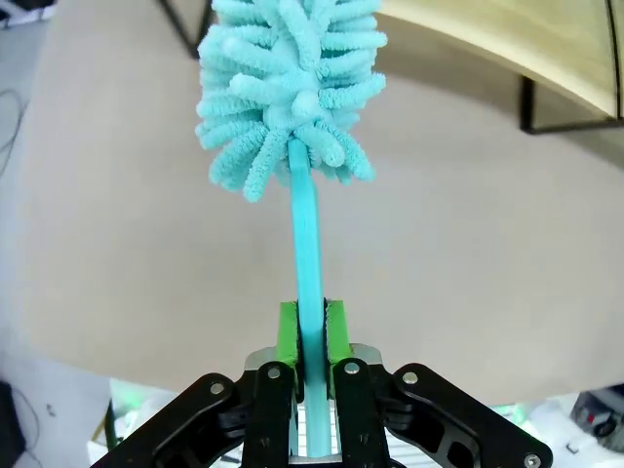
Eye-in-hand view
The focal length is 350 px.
depth from camera for the spot at (159, 47)
Use centimeters. A rough figure will do. Just the number.
32
How much distance separates the camera from the teal duster near (288, 88) (centimeters)? A rough figure will do. Just the number.
12
how far is it the teal duster near (288, 88) to the spot at (159, 47)
Use centimeters. A rough figure will do. Just the number.
30
Quick one: depth of the spot at (273, 245) (centimeters)? A rough figure will do. Just the number.
38
Report the depth value at the spot at (579, 330). Use centimeters. A rough figure will do. Just the number.
46
dist the spot at (245, 324) to the spot at (316, 111) (centimeters)? A rough figure will do. Just the number.
31
Now determine: the spot at (245, 324) or the spot at (316, 111), which is farther from the camera?
spot at (245, 324)
